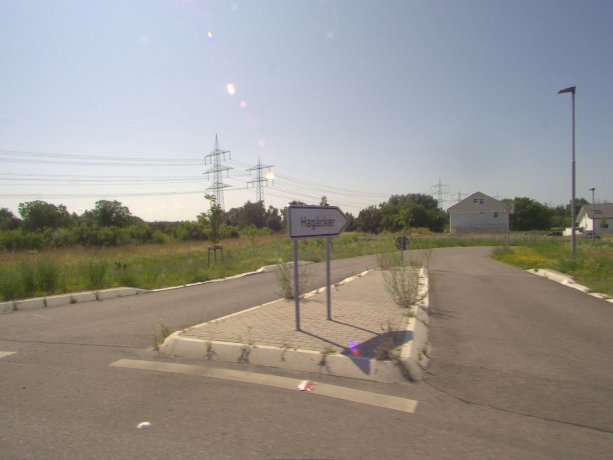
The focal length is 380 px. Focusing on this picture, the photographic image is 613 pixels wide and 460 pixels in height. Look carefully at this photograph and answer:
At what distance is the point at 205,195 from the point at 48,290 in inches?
452

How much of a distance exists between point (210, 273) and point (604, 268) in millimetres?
11942

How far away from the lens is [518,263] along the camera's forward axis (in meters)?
17.2

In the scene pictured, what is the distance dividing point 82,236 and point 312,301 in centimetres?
4860

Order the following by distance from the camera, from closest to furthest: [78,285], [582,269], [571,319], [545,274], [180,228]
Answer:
[571,319] < [78,285] < [582,269] < [545,274] < [180,228]

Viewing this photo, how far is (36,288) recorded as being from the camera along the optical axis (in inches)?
349

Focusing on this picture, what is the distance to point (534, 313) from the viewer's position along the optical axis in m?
6.93

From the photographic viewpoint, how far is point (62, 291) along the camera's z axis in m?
8.87

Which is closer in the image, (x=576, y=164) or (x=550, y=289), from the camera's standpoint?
(x=550, y=289)

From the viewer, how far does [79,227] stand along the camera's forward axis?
157ft

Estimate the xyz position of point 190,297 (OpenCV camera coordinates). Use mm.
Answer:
(-2733, 1530, 8835)

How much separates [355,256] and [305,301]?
1662 cm

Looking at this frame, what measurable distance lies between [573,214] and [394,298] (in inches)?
421

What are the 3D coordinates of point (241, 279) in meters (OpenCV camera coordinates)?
(-2.14, 1.55, 12.28)

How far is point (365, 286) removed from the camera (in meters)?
10.2

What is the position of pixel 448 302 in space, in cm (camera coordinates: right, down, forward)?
(306, 150, 807)

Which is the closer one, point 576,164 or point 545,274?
point 545,274

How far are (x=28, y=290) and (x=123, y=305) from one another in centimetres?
258

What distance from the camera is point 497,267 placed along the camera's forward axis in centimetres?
1690

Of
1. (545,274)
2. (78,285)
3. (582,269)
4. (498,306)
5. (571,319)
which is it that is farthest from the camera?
(545,274)

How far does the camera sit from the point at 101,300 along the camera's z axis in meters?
8.50

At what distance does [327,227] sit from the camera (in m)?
5.65

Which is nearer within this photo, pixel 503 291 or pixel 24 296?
pixel 24 296
